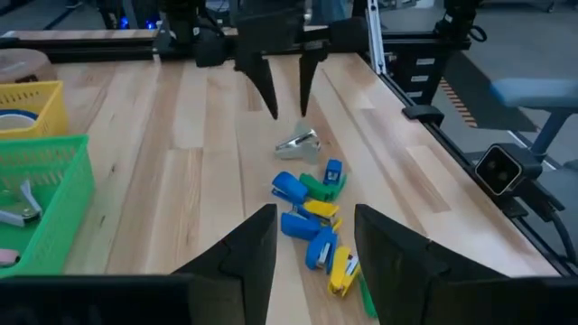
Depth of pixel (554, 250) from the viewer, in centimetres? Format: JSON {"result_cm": 27.9}
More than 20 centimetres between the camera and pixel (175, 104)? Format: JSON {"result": true}
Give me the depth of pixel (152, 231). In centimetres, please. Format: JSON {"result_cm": 27.9}
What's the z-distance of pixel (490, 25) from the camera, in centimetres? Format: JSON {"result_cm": 360.4}
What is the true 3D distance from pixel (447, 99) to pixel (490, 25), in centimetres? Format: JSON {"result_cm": 230.3}
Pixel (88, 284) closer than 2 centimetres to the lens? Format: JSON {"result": false}
